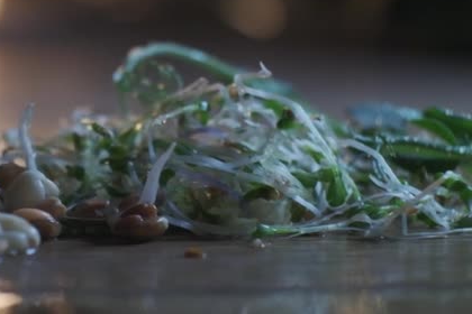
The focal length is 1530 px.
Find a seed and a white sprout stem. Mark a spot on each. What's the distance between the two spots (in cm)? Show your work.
Seed: at (41, 221), depth ≈ 17.5 cm
White sprout stem: at (299, 116), depth ≈ 19.0 cm
Gap in the image plane ≈ 3.3 cm
Depth gap = 19.0 − 17.5 = 1.5 cm
Straight-line distance = √(gap in the image plane² + depth gap²) = √(3.3² + 1.5²) = 3.6 cm
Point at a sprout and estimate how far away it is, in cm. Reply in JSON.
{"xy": [30, 176], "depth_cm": 18.4}
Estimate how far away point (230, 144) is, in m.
0.19
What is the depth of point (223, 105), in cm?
19.9
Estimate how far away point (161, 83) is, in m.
0.22
